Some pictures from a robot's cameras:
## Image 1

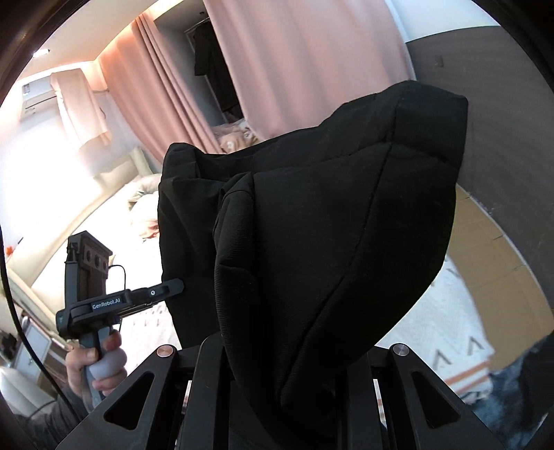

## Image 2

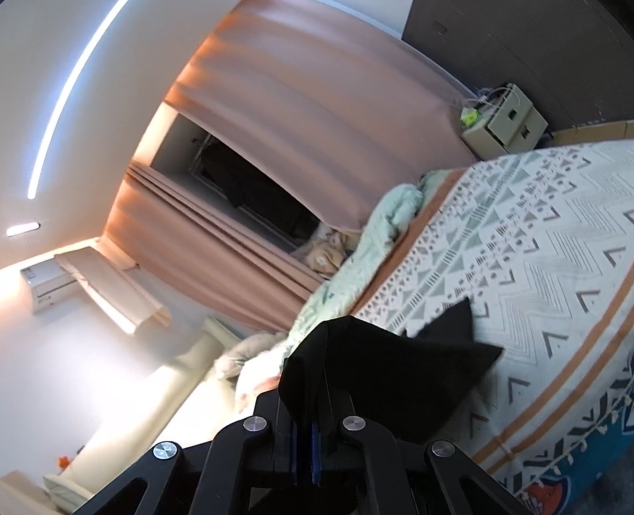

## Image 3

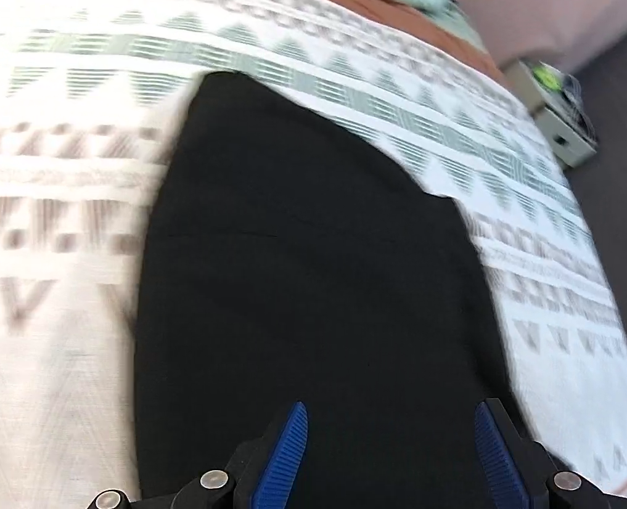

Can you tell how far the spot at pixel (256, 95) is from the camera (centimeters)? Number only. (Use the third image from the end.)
138
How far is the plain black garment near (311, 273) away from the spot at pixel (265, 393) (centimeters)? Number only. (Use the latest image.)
9
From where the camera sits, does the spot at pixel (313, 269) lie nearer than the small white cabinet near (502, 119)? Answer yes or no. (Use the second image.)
No
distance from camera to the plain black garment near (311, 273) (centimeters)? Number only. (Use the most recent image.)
27
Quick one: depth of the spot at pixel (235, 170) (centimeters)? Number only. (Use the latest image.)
29
